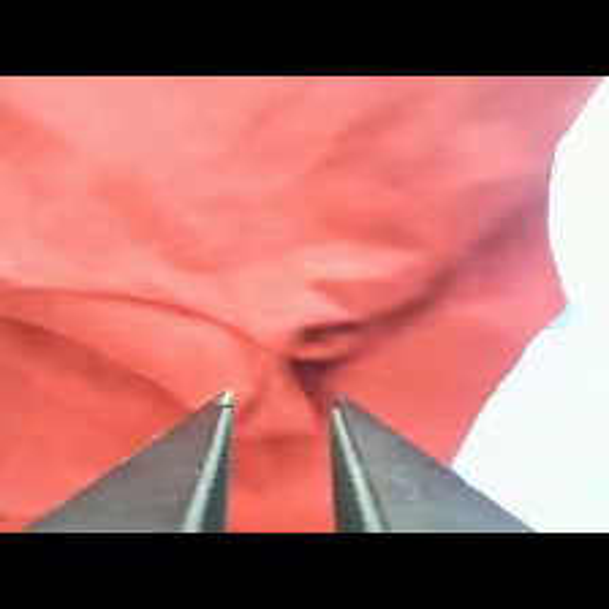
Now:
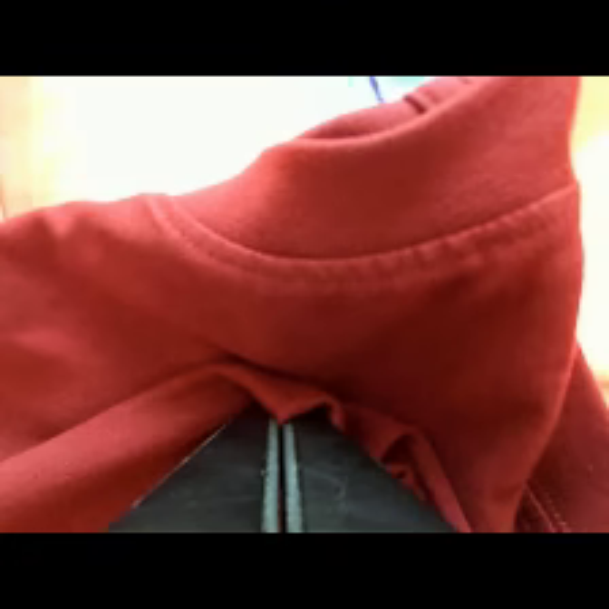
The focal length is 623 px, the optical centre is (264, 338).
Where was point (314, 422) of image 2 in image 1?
on the gripper
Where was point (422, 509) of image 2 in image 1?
on the gripper
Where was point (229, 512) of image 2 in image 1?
on the gripper
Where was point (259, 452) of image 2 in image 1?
on the gripper
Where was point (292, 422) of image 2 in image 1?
on the gripper
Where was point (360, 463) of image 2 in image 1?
on the gripper
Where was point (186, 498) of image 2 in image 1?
on the gripper
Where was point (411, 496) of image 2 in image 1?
on the gripper
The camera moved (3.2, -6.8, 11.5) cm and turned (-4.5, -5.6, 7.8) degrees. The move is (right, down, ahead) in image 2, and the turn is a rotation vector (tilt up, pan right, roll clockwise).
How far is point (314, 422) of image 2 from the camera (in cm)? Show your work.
Match in image 1: it moves with the camera, so can't triangulate
Depth by eye ≈ 13.7 cm
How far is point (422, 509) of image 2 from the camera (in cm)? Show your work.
Match in image 1: it moves with the camera, so can't triangulate
Depth by eye ≈ 9.8 cm
